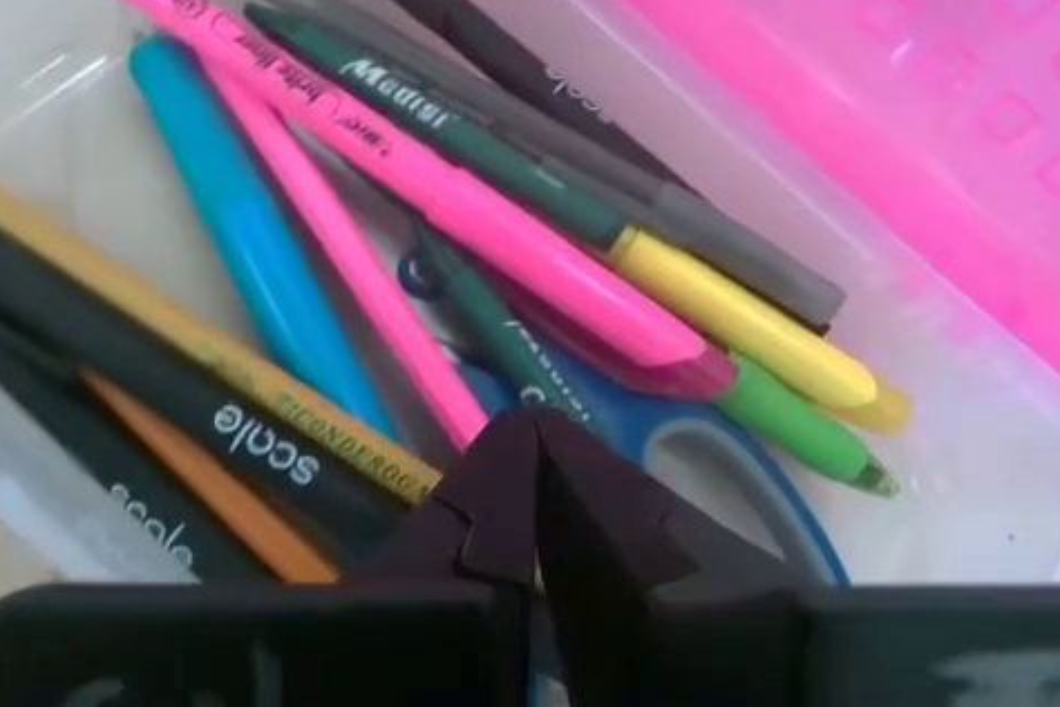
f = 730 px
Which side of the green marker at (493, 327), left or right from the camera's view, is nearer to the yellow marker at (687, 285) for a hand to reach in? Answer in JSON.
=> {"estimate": "right"}
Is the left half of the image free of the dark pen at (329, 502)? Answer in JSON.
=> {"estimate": "no"}
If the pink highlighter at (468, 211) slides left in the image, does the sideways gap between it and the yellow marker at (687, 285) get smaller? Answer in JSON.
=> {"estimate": "no"}
